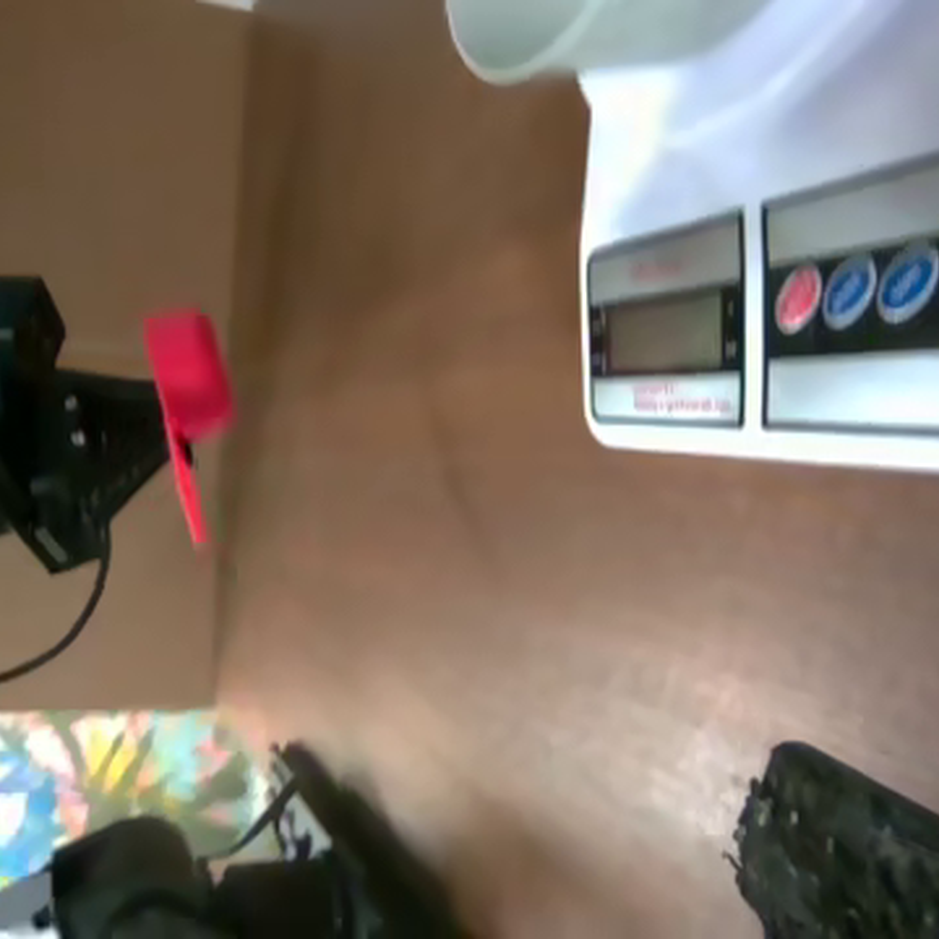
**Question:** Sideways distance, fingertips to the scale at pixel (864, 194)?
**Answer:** It comes to 11.0 cm right.

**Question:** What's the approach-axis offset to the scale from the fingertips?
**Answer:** 11.9 cm ahead.

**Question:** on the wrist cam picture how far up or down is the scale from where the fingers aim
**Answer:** Offset is 5.0 cm up.

